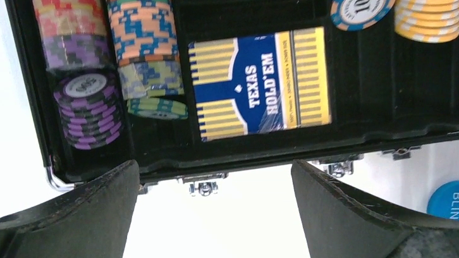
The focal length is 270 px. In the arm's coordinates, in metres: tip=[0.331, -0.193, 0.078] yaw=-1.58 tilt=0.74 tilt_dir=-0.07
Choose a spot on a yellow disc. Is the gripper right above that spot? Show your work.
Yellow disc: pixel (432, 39)
Going straight down, the gripper lands at: (213, 154)
Offset right in the picture ~ 0.139 m
Offset up in the picture ~ 0.072 m
Picture right, in the arm's axes = (cos(yaw), sin(yaw)) = (cos(-1.58), sin(-1.58)) = (-0.009, -1.000)
Picture up, in the arm's axes = (-sin(yaw), cos(yaw)) = (1.000, -0.009)
Move = offset right * picture right + offset up * picture up = 0.139 * (-0.009, -1.000) + 0.072 * (1.000, -0.009) = (0.071, -0.140) m
New position = tip + move = (0.331, -0.193) + (0.071, -0.140) = (0.402, -0.333) m
Length of the move = sqrt(0.071**2 + (-0.140)**2) = 0.157 m
Lined up (within 0.02 m)? 0.157 >= 0.02, so no
